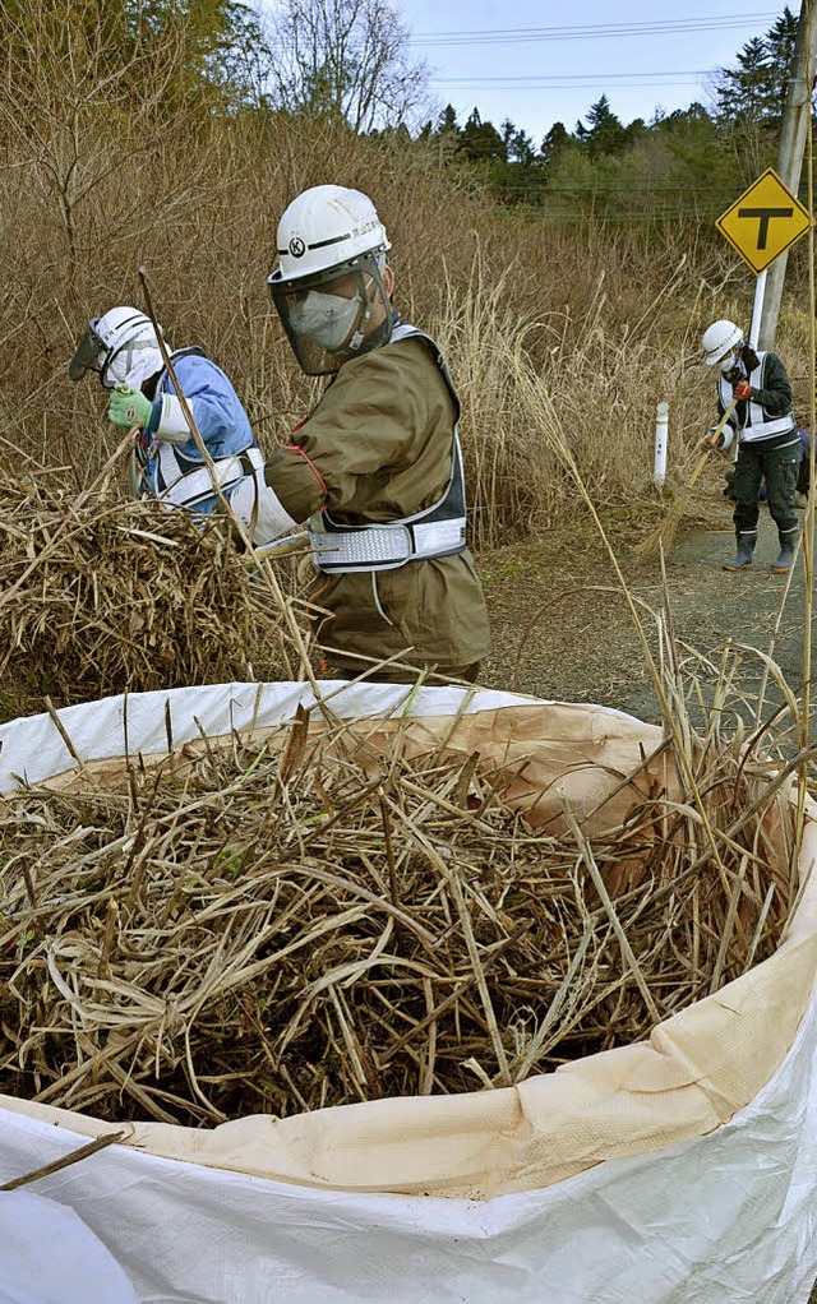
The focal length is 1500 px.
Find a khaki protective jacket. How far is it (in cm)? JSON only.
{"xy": [386, 482], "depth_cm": 339.4}
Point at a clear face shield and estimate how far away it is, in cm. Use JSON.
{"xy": [335, 313], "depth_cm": 342.5}
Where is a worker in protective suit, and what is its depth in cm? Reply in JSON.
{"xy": [372, 456], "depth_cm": 320.1}
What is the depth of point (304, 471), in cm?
311.0
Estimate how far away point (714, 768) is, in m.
2.39
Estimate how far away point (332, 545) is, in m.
3.48
